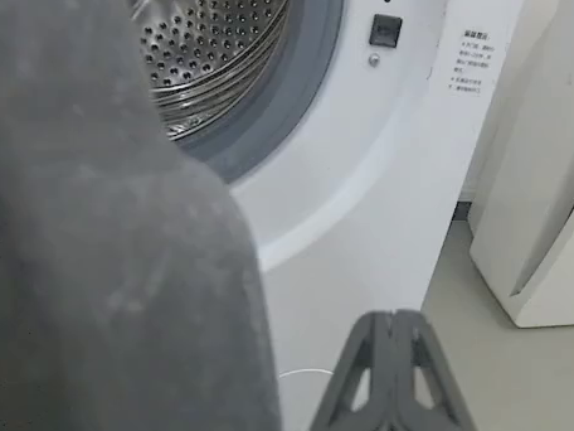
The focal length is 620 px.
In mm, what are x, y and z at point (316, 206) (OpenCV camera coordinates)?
(25, -8, 542)

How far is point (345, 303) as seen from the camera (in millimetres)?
591

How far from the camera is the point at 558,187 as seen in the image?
839 mm

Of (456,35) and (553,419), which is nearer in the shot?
(456,35)

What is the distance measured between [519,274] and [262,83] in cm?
60.1

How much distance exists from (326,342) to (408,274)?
0.109 metres

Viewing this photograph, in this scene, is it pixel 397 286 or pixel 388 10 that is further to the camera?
pixel 397 286

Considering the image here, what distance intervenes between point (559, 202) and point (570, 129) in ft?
0.347

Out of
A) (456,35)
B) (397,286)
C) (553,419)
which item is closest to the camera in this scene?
(456,35)

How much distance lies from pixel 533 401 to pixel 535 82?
0.475 m

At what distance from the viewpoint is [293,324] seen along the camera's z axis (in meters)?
0.592

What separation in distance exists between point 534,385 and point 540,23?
58.7 cm

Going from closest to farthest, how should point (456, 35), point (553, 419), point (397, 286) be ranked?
1. point (456, 35)
2. point (397, 286)
3. point (553, 419)

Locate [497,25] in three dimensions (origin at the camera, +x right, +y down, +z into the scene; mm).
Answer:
(157, -143, 462)

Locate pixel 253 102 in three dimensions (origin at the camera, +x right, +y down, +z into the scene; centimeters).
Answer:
(-2.5, -8.6, 50.5)

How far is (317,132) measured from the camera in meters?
0.509

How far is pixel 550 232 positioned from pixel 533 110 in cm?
18.7

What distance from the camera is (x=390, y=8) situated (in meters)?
0.462

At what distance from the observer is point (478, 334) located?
0.933 m

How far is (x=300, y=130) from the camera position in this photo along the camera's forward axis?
19.92 inches

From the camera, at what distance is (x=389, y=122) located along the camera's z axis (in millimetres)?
509

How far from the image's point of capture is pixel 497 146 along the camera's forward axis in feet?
3.528

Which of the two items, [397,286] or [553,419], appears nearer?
[397,286]
